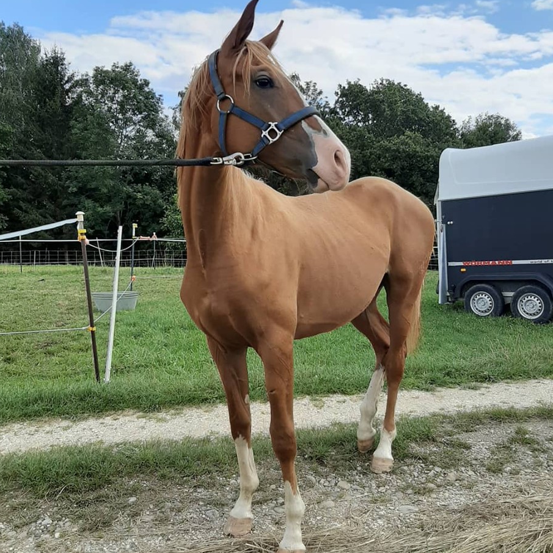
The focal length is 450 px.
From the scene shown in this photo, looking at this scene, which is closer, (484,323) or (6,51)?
(484,323)

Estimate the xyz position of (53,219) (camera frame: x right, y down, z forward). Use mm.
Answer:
(-15438, -3940, 31196)

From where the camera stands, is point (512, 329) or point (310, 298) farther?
point (512, 329)

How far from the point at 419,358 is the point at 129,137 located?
33368mm

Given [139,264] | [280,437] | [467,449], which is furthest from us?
[139,264]

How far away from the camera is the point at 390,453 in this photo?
319cm

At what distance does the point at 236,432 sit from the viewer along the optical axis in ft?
8.44

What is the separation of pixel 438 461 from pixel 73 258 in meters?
28.7

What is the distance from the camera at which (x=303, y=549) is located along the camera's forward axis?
2.25m

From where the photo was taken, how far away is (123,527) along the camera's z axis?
2.52 metres

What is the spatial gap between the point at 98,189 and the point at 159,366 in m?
28.2

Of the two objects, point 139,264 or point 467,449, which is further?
point 139,264

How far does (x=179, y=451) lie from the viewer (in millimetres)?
3299

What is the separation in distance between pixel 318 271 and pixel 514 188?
7952 mm

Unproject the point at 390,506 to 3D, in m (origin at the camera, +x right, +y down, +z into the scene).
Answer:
(0.68, 1.37, 2.71)

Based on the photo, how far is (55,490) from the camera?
2.84 metres

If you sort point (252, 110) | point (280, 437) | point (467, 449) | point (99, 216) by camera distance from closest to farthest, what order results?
point (252, 110) → point (280, 437) → point (467, 449) → point (99, 216)

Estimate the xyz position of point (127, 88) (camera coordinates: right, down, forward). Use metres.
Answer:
(-11.28, -14.24, 33.95)

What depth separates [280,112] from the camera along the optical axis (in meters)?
1.84

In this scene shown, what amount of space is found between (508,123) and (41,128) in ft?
144

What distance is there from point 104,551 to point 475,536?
1.89 meters

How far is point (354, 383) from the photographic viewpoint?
5.02 metres

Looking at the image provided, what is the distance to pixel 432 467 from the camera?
10.3ft
